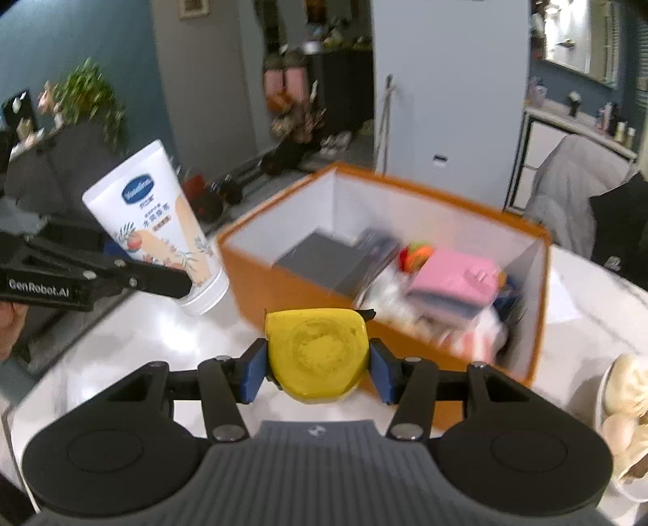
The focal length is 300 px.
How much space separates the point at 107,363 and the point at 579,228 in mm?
1062

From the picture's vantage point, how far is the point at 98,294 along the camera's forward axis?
0.410 ft

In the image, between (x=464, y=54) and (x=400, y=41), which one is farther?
(x=400, y=41)

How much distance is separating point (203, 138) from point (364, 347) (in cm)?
241.3

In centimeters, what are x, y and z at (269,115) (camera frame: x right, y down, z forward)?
(-47.2, -144.8, 249.6)

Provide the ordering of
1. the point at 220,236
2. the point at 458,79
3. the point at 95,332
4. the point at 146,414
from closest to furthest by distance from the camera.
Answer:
the point at 146,414 < the point at 220,236 < the point at 95,332 < the point at 458,79

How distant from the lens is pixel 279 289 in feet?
0.834

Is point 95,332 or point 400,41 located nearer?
point 95,332

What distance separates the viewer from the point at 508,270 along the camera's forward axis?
0.314 metres

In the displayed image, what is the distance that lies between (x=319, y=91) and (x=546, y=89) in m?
1.994

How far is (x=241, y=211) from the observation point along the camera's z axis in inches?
79.41

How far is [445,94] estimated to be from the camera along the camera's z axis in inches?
55.75

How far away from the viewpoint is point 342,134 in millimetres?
2952

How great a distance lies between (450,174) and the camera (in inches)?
68.38

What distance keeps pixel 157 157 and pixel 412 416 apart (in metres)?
0.183

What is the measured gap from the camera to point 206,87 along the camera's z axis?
1.884 meters

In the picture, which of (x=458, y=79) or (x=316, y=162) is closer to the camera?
(x=458, y=79)

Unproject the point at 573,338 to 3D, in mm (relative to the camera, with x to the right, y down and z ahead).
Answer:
(331, 86, 288)

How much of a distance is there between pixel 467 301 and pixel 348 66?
322.4 centimetres

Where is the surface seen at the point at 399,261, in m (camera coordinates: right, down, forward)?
(0.105, -0.015, 0.398)

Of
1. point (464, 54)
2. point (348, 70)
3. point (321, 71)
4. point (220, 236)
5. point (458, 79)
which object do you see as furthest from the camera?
point (348, 70)

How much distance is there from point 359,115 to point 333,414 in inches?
137.19

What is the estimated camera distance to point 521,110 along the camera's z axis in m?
1.218
